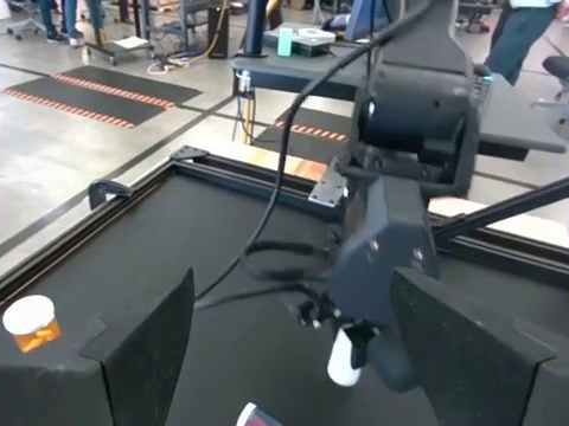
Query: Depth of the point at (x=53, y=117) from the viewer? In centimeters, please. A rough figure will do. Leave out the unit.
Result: 274
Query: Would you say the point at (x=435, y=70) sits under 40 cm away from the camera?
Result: Yes.
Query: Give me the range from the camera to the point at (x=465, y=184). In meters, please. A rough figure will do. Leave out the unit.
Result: 0.25
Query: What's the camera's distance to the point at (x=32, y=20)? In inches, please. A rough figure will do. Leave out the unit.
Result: 176
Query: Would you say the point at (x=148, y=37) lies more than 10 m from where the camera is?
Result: No.
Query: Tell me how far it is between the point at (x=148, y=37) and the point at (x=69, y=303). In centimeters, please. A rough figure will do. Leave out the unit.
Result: 442
